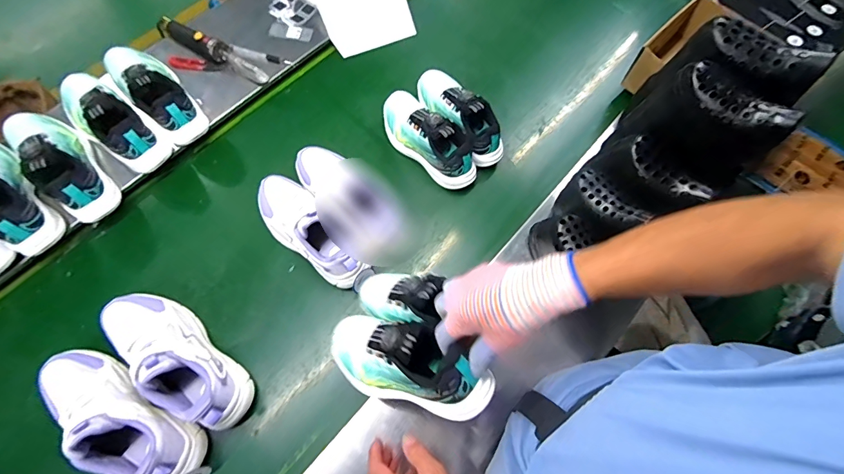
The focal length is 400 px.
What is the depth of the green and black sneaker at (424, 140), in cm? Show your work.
Edge pixels: (384, 103), (475, 179)
Physical size across the line of sight ~ 22.2 cm
Size in the image = sqrt((475 - 384)**2 + (179 - 103)**2) = 119 px
Depth = focal length * physical size / size in the image = 400 * 22.2 / 119 = 74.6 cm
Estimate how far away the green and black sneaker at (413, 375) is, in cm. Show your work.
Edge pixels: (330, 341), (494, 389)
Physical size across the line of sight ~ 21.1 cm
Size in the image = sqrt((494 - 330)**2 + (389 - 341)**2) = 171 px
Depth = focal length * physical size / size in the image = 400 * 21.1 / 171 = 49.4 cm
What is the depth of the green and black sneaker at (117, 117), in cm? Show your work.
Edge pixels: (61, 83), (165, 161)
Physical size across the line of sight ~ 22.8 cm
Size in the image = sqrt((165 - 61)**2 + (161 - 83)**2) = 130 px
Depth = focal length * physical size / size in the image = 400 * 22.8 / 130 = 70.2 cm
